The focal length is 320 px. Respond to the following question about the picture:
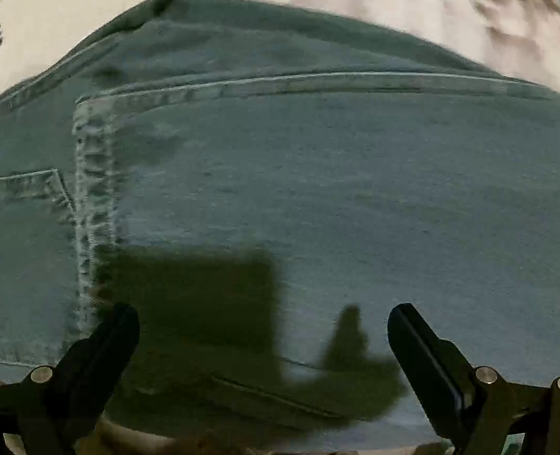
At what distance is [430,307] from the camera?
0.138m

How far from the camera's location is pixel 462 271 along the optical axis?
13.8 centimetres

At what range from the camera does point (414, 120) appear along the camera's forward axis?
134mm

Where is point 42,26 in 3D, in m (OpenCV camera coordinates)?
(-0.171, -0.145, 0.152)

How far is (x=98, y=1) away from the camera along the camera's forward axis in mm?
153

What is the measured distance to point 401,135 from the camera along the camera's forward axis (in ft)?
0.441

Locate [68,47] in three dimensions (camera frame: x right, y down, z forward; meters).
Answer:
(-0.137, -0.117, 0.153)

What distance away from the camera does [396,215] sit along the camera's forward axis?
136 millimetres

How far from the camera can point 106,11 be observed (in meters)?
0.153

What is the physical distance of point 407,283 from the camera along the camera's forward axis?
0.450 ft

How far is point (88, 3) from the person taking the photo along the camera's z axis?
0.152m
